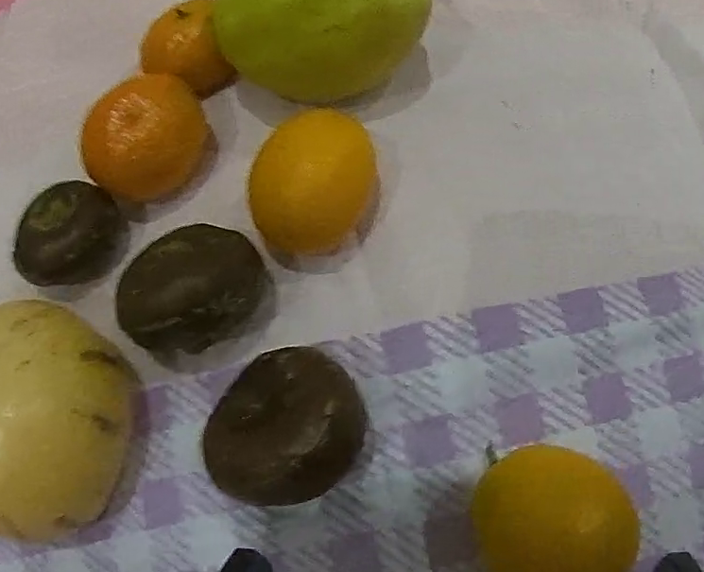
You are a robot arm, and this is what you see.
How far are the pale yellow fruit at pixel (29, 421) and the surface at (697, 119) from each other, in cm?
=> about 22.2 cm
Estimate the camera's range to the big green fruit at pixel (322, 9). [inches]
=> about 5.7 in
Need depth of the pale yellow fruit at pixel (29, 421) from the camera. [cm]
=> about 11.7 cm
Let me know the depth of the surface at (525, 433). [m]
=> about 0.142 m
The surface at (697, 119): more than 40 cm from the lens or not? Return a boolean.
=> false
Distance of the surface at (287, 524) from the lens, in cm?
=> about 14.1 cm
